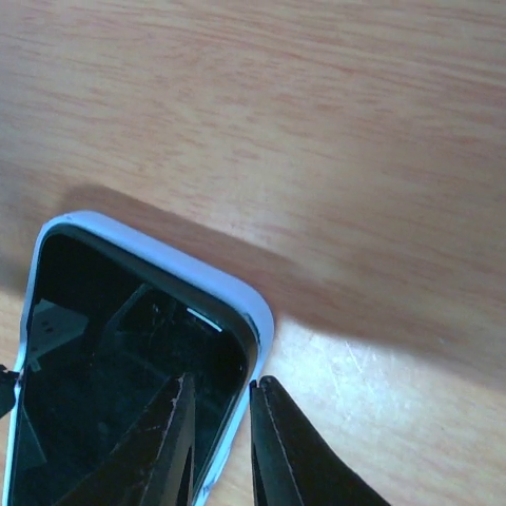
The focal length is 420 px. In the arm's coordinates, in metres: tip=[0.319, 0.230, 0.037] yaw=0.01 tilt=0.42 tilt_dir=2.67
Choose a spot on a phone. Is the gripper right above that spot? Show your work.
Phone: at (124, 313)
Where the gripper would land: (234, 378)
Gap right in the image ≈ -0.033 m
Gap up in the image ≈ 0.011 m
Image right, in the arm's axes = (cos(yaw), sin(yaw)) = (cos(0.01), sin(0.01)) = (1.000, 0.010)
Image up, in the arm's axes = (-sin(yaw), cos(yaw)) = (-0.010, 1.000)
Move = gap right · image right + gap up · image up = -0.033 · (1.000, 0.010) + 0.011 · (-0.010, 1.000) = (-0.033, 0.011) m
Goal = tip + move = (0.319, 0.230) + (-0.033, 0.011) = (0.286, 0.241) m
Length of the move = √((-0.033)² + 0.011²) = 0.035 m
Lined up (within 0.02 m)? 0.035 ≥ 0.02, so no
